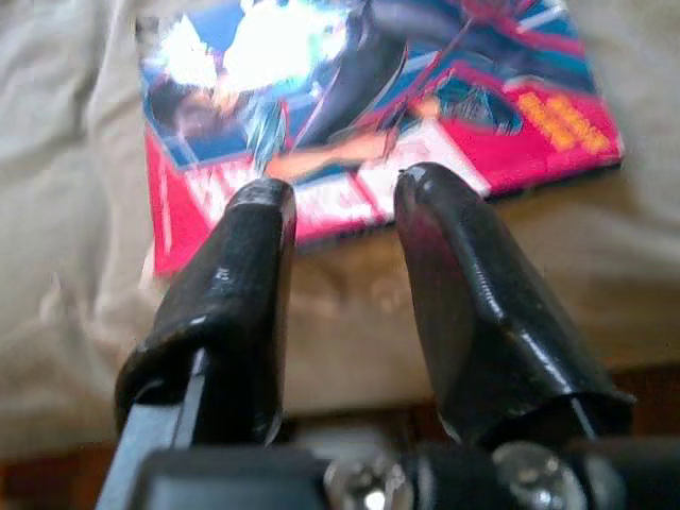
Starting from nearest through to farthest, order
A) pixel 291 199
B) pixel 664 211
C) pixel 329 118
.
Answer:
1. pixel 291 199
2. pixel 664 211
3. pixel 329 118

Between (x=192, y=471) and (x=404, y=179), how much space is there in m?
0.084

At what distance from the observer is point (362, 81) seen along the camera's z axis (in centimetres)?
15.8

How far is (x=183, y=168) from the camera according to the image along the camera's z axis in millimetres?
177

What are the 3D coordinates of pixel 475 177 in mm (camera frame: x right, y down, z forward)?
(43, -23, 134)

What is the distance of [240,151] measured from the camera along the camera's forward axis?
0.567ft

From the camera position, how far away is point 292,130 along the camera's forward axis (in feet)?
0.554

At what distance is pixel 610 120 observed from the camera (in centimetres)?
13.3

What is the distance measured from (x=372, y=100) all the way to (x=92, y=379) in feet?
0.495

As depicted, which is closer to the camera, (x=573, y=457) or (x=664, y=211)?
(x=573, y=457)

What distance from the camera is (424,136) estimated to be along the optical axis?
0.149 m

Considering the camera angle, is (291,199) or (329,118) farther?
(329,118)

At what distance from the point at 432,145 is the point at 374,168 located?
22 mm

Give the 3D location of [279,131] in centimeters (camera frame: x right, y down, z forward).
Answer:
(-2.4, -4.8, 17.1)

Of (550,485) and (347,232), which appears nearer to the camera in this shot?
(550,485)

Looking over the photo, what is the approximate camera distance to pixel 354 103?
160 millimetres

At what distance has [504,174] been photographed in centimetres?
13.4

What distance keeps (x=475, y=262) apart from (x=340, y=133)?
113mm

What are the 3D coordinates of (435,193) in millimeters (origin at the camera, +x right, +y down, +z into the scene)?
(18, -11, 82)

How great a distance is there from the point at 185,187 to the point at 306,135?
0.054m

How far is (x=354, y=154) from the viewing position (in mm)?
157

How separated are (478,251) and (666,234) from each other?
102 millimetres

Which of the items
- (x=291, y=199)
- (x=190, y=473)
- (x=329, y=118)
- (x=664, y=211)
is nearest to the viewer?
(x=190, y=473)
